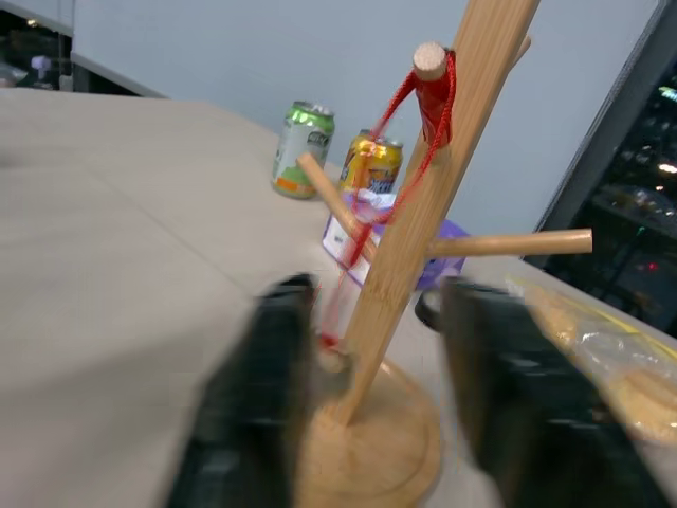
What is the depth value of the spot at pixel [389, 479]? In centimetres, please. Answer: 21.0 cm
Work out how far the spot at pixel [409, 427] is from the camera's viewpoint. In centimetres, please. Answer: 24.0 cm
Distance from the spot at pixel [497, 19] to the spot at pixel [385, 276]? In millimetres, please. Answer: 112 mm
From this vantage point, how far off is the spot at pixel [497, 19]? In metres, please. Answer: 0.149 m
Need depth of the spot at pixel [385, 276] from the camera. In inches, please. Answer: 7.7 in
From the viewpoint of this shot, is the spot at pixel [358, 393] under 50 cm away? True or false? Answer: true
